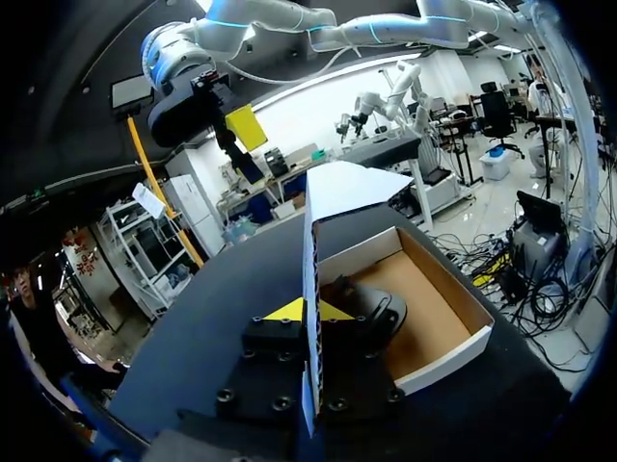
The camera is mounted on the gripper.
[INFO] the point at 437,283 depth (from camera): 17.5 cm
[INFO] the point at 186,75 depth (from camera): 17.0 cm
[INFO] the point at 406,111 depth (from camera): 161.8 cm
